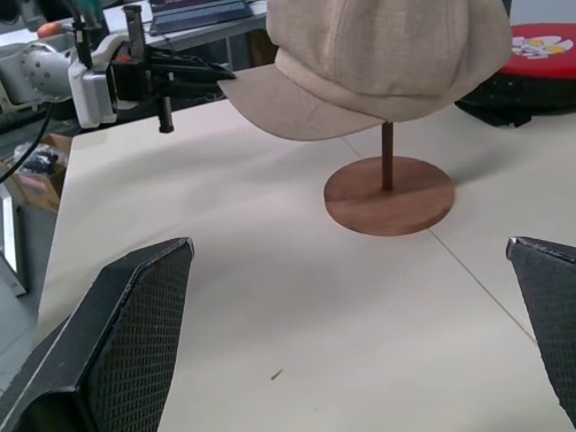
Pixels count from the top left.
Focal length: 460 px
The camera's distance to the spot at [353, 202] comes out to 480 mm.
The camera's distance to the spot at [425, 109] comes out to 367 mm.
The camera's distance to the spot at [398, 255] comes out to 420 mm.
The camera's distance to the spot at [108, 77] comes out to 379 mm.
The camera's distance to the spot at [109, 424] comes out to 62 mm.
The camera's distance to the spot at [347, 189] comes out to 501 mm.
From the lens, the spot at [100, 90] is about 373 mm away.
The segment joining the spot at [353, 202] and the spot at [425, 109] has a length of 141 mm.
